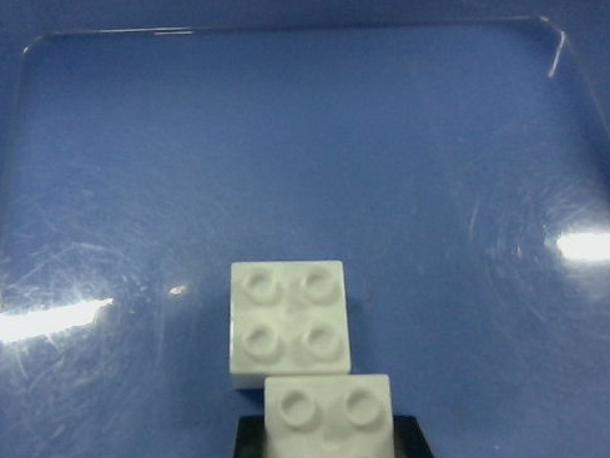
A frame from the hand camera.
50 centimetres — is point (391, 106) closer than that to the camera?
yep
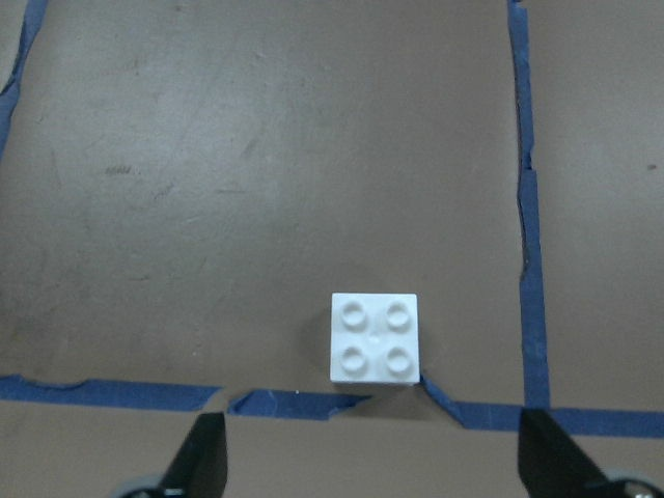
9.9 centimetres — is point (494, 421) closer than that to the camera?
nope
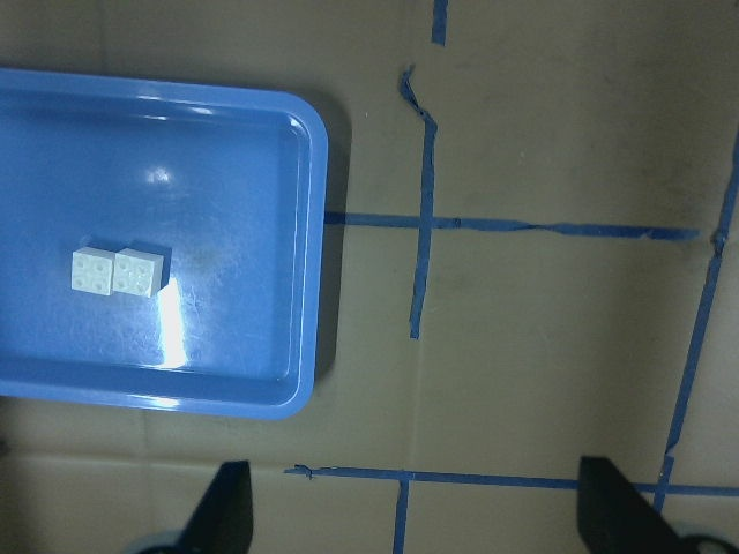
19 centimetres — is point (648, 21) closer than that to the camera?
nope
